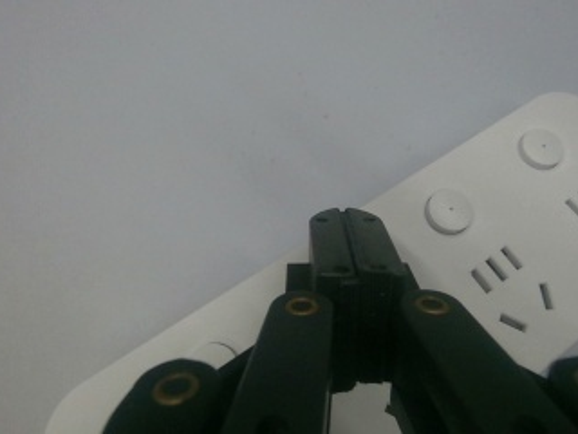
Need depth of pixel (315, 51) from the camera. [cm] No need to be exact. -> 18 centimetres
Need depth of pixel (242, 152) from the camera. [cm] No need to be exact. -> 16 centimetres
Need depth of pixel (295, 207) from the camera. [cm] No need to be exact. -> 15 centimetres
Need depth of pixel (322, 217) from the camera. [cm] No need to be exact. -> 10 centimetres
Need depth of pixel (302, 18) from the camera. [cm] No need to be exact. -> 19 centimetres
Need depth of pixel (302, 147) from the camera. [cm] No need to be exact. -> 16 centimetres
